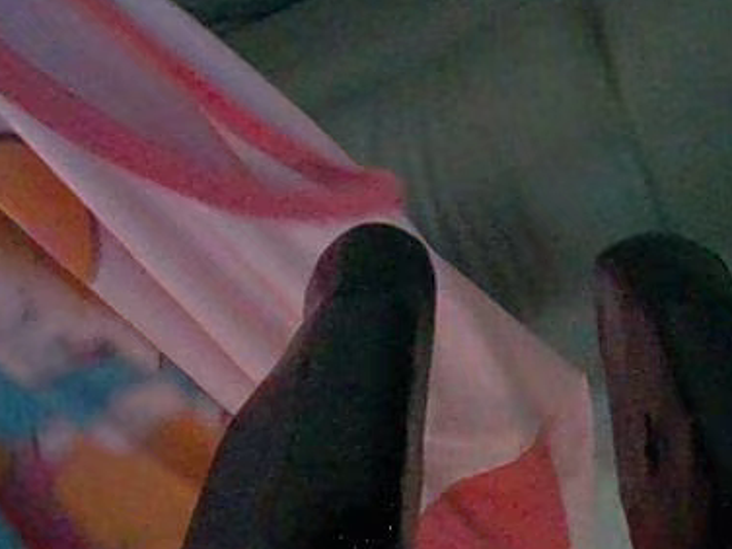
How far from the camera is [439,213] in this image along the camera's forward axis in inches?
22.87

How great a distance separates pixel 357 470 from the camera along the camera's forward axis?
0.061 metres

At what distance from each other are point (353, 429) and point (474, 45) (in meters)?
0.620

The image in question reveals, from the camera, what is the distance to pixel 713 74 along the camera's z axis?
1.641ft

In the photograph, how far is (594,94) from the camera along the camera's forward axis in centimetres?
53.4

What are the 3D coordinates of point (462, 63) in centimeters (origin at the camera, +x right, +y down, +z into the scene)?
(7.8, -17.2, 63.2)

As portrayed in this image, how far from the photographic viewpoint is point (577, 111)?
536 mm

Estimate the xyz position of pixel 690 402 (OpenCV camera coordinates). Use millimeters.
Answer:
(28, 11, 66)

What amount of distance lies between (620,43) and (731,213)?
146mm

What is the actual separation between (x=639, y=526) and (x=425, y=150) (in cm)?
53.0

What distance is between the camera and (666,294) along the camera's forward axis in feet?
0.259

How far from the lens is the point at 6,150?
177 mm

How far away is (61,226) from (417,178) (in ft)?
1.407

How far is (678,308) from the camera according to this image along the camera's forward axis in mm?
76

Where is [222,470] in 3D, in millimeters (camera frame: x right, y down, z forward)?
(-12, 16, 67)

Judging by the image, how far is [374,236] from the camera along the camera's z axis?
0.096 meters
